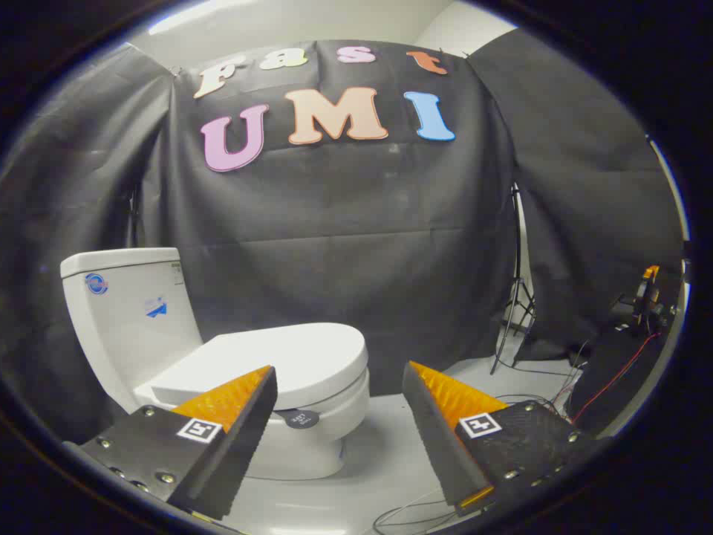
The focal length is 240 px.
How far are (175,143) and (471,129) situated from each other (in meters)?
1.296

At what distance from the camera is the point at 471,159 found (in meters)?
0.776

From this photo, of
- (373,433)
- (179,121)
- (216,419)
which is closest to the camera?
(216,419)

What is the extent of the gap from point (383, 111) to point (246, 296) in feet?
3.220

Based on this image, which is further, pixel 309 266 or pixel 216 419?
pixel 309 266

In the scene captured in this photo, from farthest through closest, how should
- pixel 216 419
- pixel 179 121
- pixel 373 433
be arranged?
pixel 179 121 → pixel 373 433 → pixel 216 419

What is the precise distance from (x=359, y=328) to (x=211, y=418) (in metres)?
0.769

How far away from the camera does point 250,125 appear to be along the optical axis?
75.6cm

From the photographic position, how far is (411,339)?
2.715 ft

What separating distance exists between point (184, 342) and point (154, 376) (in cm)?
17.1

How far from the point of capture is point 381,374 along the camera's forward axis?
2.730ft

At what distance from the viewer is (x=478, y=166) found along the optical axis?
776 millimetres

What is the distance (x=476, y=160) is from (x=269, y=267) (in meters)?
0.905

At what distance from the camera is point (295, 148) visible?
0.783 meters

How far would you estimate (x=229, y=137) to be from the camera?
2.540 ft

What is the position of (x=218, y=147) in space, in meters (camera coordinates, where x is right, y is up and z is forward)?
(-0.561, 0.586, 0.779)

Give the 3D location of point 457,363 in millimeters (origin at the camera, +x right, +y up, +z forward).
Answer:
(491, -520, 1014)

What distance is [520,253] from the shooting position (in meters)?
0.882

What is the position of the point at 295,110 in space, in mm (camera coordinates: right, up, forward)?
(-224, 717, 748)

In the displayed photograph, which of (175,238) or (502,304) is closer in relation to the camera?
(175,238)

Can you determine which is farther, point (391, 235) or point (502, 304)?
point (502, 304)

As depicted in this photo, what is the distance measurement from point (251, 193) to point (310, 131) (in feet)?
1.137

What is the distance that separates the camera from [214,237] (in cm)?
80.8
